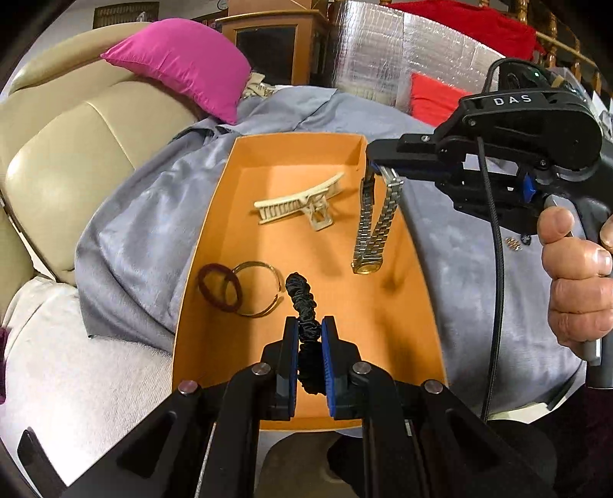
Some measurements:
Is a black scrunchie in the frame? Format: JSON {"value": true}
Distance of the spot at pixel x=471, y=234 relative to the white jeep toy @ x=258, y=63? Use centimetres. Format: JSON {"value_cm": null}
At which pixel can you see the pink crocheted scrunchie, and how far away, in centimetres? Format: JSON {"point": null, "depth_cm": null}
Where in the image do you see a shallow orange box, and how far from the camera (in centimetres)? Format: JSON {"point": [215, 245], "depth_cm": 23.6}
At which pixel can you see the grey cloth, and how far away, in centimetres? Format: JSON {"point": [130, 230], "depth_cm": 26.5}
